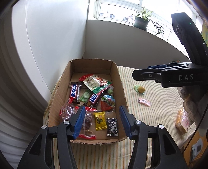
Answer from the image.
Which of these two is further from the camera: the potted plant at (141,22), point (59,103)? potted plant at (141,22)
Which of these two is further from the camera: point (115,58), the red-and-green pouch at (94,83)? point (115,58)
Which of these two is further from the camera: the pink candy at (144,101), the cardboard box at (58,96)? pink candy
Which of these two is further from the camera: point (134,91), point (146,144)? point (134,91)
Which of these two is further from the camera: point (75,58), the green-wrapped yellow candy at (141,89)? point (75,58)
Which of these two is further from the camera: point (45,39), point (129,69)? point (129,69)
